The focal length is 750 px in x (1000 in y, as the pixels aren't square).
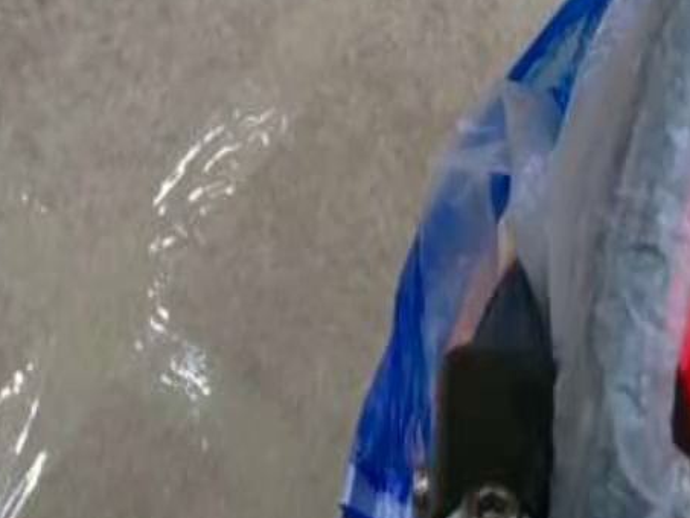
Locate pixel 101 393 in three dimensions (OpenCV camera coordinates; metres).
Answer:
(-0.136, 0.059, 0.457)

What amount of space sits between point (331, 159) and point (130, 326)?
162mm

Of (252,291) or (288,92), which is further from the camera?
(288,92)

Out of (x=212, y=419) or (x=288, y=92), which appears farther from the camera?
(x=288, y=92)

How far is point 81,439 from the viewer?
0.45 meters

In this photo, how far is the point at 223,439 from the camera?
0.46 meters

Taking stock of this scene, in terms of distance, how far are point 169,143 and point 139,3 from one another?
0.294 ft

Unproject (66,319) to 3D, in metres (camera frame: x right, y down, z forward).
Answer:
(-0.159, 0.027, 0.470)

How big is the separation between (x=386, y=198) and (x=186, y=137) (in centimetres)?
13.7

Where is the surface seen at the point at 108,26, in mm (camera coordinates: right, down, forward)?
(-155, -117, 553)

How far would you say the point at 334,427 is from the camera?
0.47 meters

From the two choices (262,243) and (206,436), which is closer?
(206,436)

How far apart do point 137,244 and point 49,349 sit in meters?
0.07

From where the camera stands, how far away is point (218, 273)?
0.50 m

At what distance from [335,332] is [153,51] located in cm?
19.6

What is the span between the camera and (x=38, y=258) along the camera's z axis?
48.1 centimetres

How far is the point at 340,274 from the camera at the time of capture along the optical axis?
515mm

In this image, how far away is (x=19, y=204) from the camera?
0.49 m

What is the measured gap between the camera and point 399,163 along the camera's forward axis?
559mm

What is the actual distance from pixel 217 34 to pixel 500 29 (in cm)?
23.0

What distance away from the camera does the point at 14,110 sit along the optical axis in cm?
51.5
